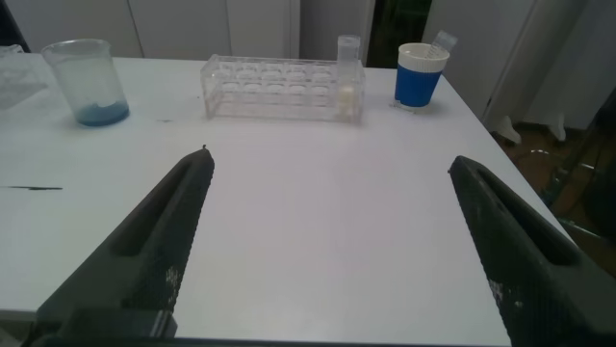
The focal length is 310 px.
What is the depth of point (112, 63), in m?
0.440
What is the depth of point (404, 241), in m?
0.310
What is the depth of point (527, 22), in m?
1.291
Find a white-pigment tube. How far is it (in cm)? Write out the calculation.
Position in the image: (347, 80)
Edges: (345, 115), (349, 35)
Span in pixels = √((349 - 345)² + (115 - 35)²) = 80 px
Real span ≈ 11.1 cm
Depth = focal length × real span / span in pixels = 310 × 11.1 / 80 = 43.0 cm
